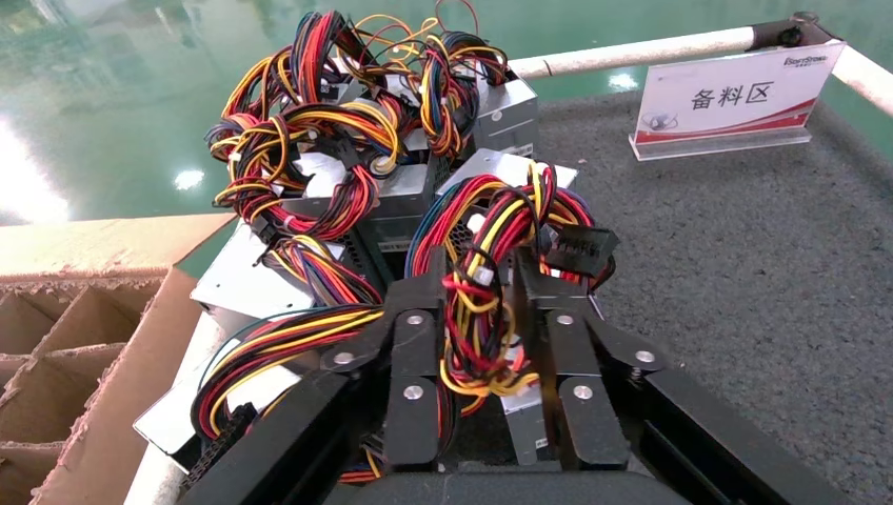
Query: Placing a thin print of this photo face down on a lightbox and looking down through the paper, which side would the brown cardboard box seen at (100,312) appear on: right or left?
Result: right
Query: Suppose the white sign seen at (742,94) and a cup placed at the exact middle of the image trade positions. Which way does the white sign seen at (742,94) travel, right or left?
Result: left
